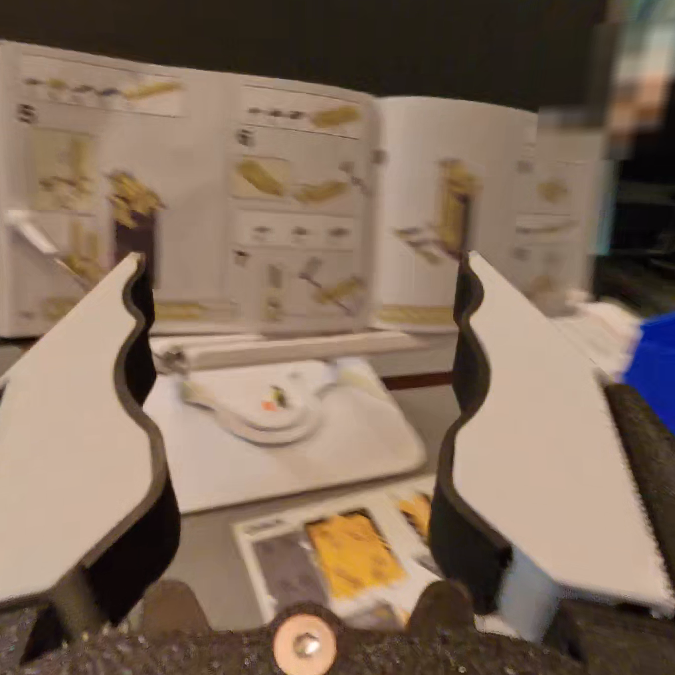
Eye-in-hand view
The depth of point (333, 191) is 10.8 inches.
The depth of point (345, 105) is 10.5 inches.
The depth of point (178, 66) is 9.1 inches.
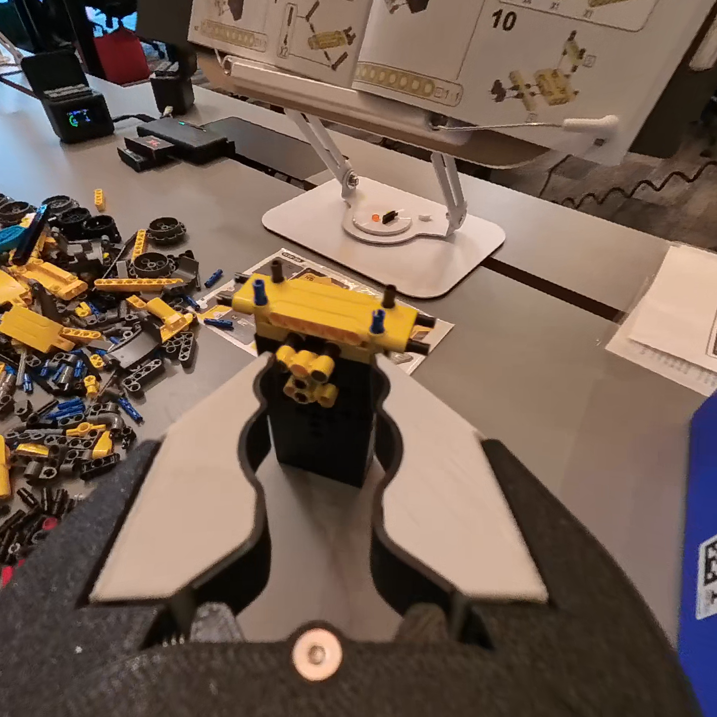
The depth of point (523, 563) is 2.6 inches.
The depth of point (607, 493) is 9.7 inches.
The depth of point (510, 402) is 11.6 inches.
